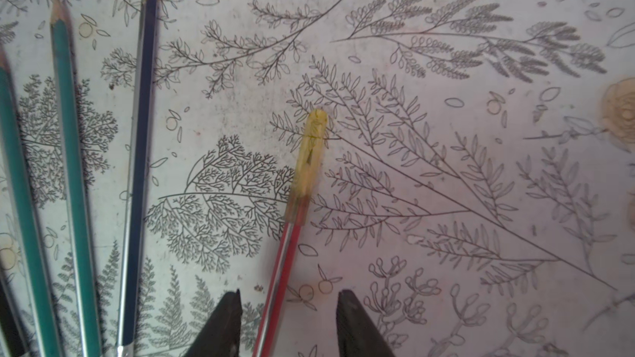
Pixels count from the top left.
### Tell the distance of the fingers tips to the dark blue pencil located at column 148, row 12. Answer in cm. Number only.
14

